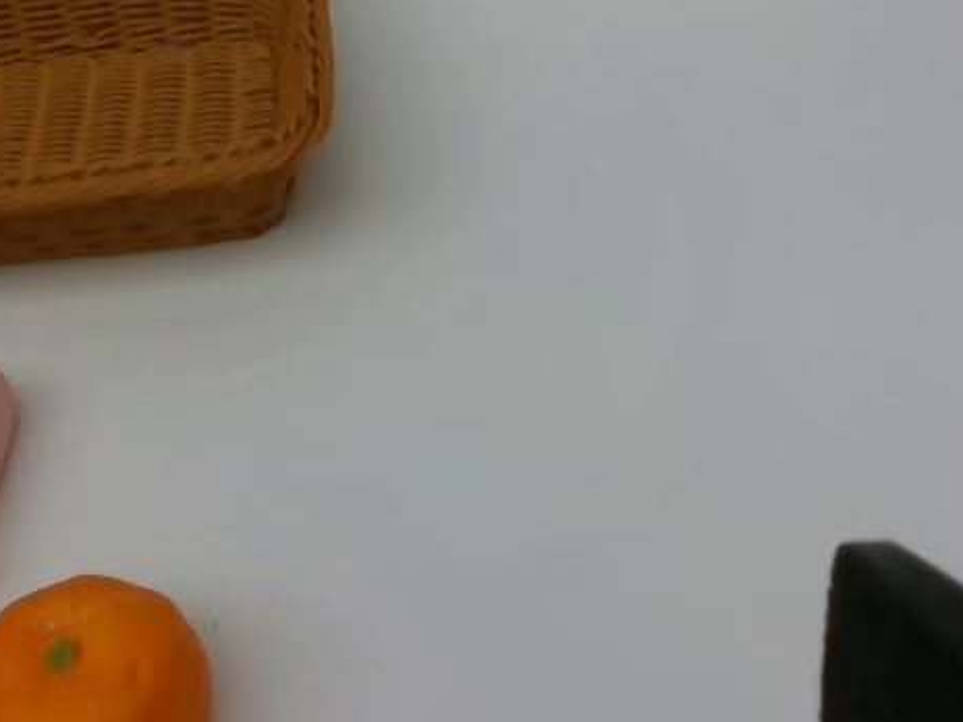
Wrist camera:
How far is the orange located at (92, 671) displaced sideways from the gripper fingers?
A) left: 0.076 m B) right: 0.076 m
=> A
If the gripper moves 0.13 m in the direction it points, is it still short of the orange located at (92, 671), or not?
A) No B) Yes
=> B
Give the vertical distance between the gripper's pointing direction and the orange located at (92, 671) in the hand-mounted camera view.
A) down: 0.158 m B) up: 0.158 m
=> A
